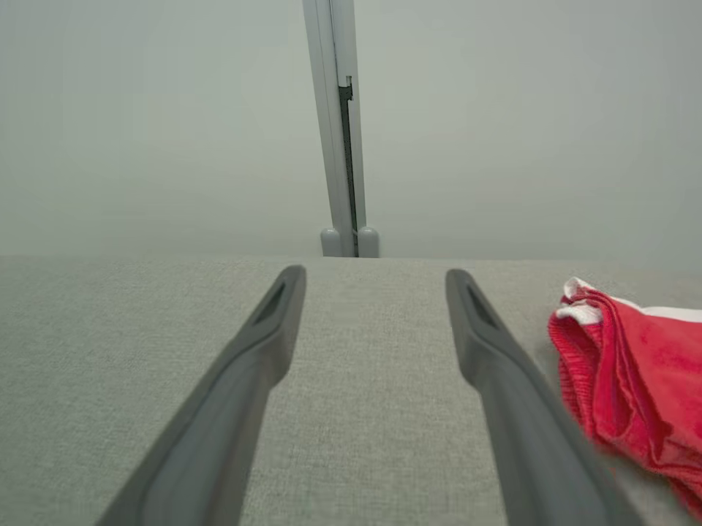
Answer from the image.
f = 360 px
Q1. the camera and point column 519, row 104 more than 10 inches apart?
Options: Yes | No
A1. Yes

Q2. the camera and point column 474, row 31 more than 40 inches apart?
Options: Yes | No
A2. No

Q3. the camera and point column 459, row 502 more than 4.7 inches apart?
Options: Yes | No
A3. Yes

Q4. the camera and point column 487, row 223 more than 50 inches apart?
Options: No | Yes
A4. No

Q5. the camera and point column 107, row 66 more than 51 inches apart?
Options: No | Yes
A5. No

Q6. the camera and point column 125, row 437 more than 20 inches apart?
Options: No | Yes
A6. No

